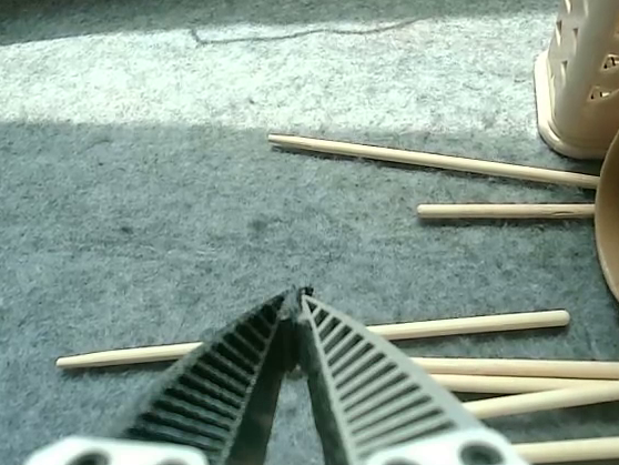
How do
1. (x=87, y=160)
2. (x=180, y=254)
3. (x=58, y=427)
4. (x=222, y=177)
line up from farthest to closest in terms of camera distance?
(x=87, y=160) → (x=222, y=177) → (x=180, y=254) → (x=58, y=427)

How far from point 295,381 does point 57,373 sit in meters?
0.095

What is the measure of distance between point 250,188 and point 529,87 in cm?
14.4

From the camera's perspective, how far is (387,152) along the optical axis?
0.747 ft

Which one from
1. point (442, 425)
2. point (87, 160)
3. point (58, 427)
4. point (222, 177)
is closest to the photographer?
point (442, 425)

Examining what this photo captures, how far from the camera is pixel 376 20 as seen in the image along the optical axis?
288 mm

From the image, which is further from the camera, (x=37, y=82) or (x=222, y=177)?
(x=37, y=82)

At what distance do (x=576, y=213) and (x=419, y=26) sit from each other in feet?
0.467

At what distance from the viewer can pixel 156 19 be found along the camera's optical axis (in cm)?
32.3

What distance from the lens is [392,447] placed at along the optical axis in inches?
2.95

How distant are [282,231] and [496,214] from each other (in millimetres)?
90

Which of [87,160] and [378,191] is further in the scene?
[87,160]

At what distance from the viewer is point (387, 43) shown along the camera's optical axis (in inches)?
10.86

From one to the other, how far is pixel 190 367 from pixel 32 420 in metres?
0.130

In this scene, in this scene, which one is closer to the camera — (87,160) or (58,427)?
(58,427)

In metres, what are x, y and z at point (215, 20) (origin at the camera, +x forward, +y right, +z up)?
(0.312, -0.059, 0.132)

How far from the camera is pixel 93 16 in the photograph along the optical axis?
13.23 inches

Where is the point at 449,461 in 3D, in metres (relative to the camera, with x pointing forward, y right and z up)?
(0.070, 0.019, -0.032)

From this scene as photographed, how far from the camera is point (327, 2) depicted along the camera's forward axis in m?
0.305

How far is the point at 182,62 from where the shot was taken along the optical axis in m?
0.295

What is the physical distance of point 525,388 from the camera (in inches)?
6.51

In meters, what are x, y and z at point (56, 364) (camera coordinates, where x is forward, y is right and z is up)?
(0.201, -0.100, -0.052)

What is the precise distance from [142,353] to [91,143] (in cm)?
13.1
